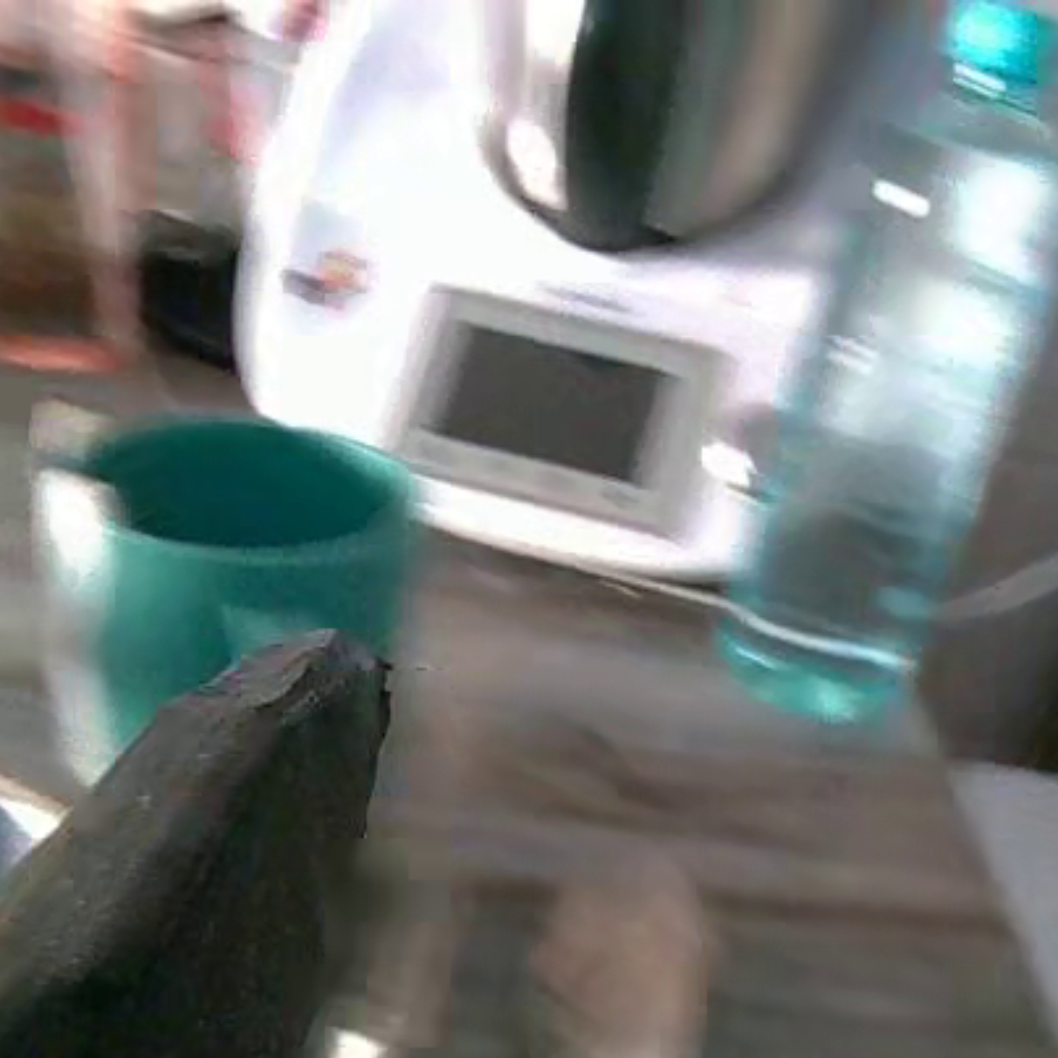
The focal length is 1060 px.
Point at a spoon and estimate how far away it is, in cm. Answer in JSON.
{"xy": [621, 962], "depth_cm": 23.7}
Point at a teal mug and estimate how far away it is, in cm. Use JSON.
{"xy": [184, 582], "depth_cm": 20.6}
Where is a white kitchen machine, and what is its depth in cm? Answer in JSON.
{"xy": [546, 229], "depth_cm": 45.6}
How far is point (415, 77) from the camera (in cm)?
48.0
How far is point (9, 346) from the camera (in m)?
0.538
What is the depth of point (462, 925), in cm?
25.5
